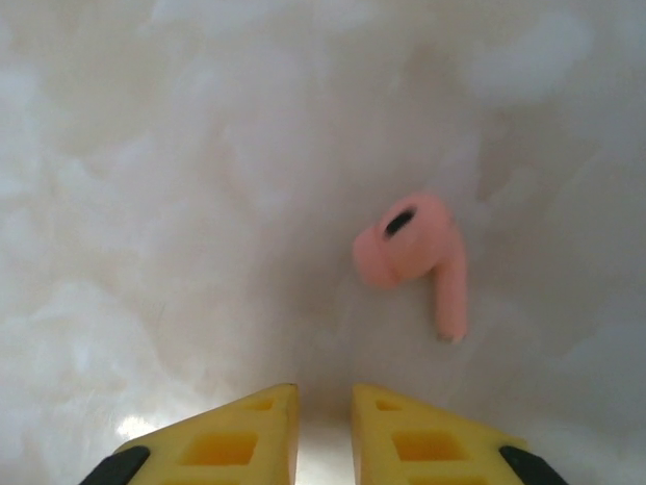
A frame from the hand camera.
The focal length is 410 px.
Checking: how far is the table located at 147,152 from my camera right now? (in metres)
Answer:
0.097 m
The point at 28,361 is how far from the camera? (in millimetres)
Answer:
104 mm
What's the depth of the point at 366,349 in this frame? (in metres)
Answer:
0.093 m
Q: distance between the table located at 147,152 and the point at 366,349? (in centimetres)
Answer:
6.9 cm
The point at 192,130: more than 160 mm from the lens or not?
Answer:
Nope
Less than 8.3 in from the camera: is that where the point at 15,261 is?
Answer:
Yep
